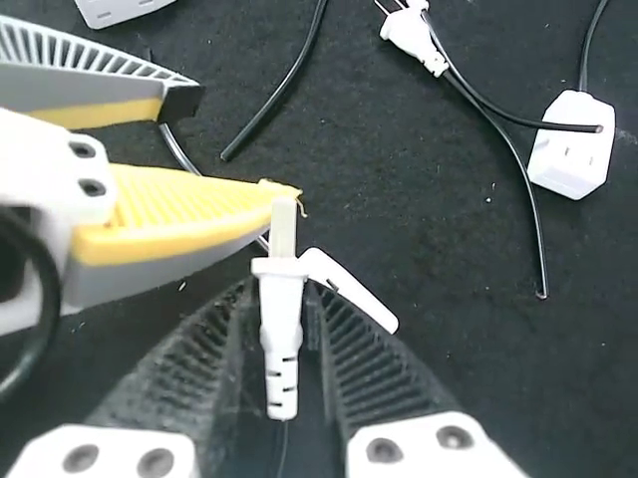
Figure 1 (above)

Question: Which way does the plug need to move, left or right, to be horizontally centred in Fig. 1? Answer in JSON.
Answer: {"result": "left"}

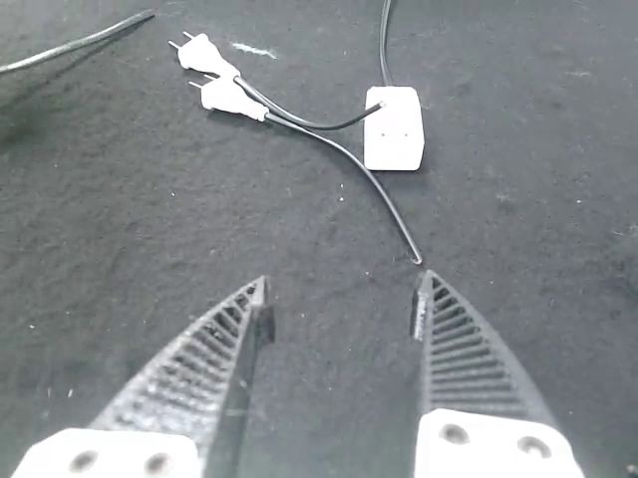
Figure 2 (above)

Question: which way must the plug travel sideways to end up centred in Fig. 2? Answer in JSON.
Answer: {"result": "right"}

